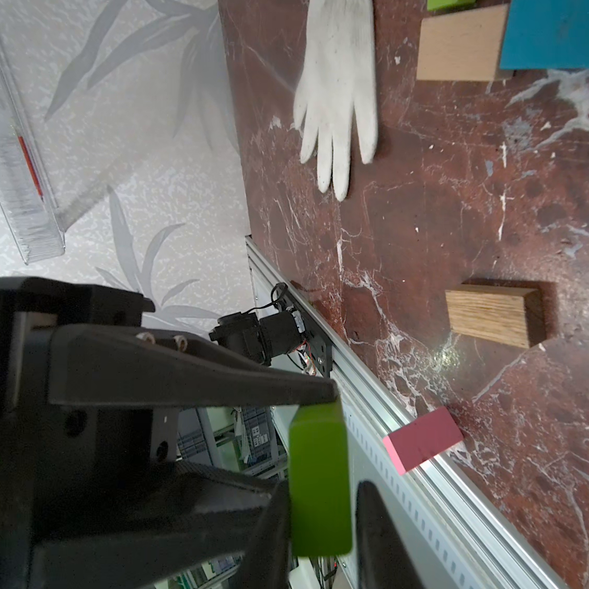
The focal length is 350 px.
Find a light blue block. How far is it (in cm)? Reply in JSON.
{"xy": [580, 23], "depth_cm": 14.0}
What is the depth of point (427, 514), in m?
0.37
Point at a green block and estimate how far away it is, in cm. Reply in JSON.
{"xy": [319, 437], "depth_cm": 8.6}
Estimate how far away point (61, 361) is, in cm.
9.6
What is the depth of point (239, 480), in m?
0.13
